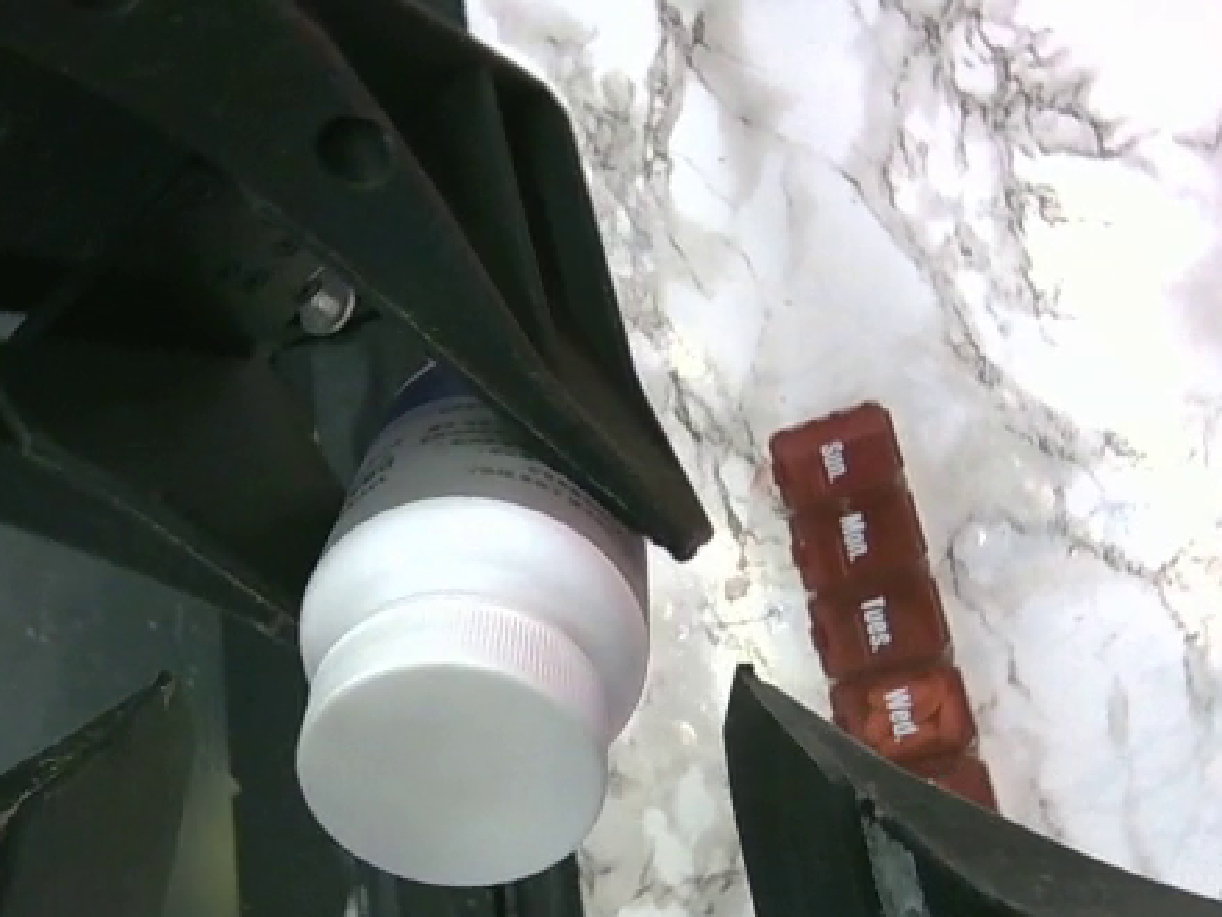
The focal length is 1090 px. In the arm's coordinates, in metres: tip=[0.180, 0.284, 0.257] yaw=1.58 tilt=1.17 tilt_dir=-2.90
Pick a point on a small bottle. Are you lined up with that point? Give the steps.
Small bottle: pixel (473, 632)
Going straight down, the gripper lands at: (457, 705)
Gap right in the picture ≈ 0.013 m
Gap up in the picture ≈ 0.007 m
Picture right, in the arm's axes = (cos(yaw), sin(yaw)) = (cos(1.58), sin(1.58)) = (-0.009, 1.000)
Picture up, in the arm's axes = (-sin(yaw), cos(yaw)) = (-1.000, -0.009)
Move = gap right × picture right + gap up × picture up = 0.013 × (-0.009, 1.000) + 0.007 × (-1.000, -0.009) = (-0.007, 0.013) m
Goal = tip + move = (0.180, 0.284) + (-0.007, 0.013) = (0.173, 0.297) m
Length of the move = √((-0.007)² + 0.013²) = 0.015 m
Lined up (within 0.02 m)? 0.015 < 0.02, so yes
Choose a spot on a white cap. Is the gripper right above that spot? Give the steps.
White cap: pixel (454, 737)
Going straight down, the gripper lands at: (457, 705)
Gap right in the picture ≈ 0.008 m
Gap up in the picture ≈ -0.005 m
Picture right, in the arm's axes = (cos(yaw), sin(yaw)) = (cos(1.58), sin(1.58)) = (-0.009, 1.000)
Picture up, in the arm's axes = (-sin(yaw), cos(yaw)) = (-1.000, -0.009)
Move = gap right × picture right + gap up × picture up = 0.008 × (-0.009, 1.000) + (-0.005) × (-1.000, -0.009) = (0.005, 0.008) m
Goal = tip + move = (0.180, 0.284) + (0.005, 0.008) = (0.185, 0.292) m
Length of the move = √(0.005² + 0.008²) = 0.009 m
Lined up (within 0.02 m)? 0.009 < 0.02, so yes
